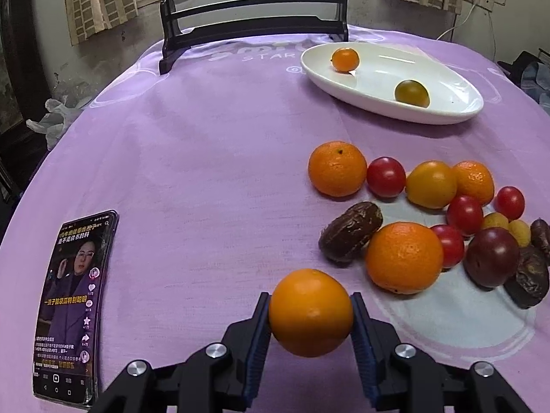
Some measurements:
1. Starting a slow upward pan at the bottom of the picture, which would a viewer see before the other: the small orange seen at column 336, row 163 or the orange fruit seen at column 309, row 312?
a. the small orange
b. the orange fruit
b
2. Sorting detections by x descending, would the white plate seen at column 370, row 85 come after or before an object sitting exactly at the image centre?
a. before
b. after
a
